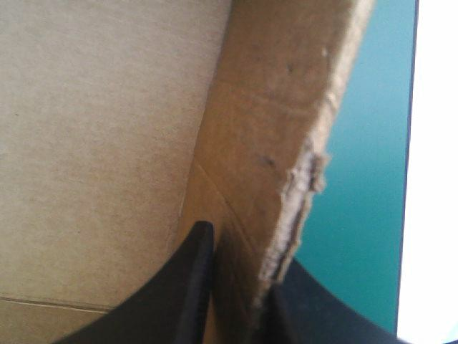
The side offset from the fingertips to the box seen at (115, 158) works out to 5.6 cm to the left.
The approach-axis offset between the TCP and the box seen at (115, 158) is 5.6 cm.
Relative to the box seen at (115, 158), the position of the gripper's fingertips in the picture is lower.
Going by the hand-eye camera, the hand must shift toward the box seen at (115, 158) up.
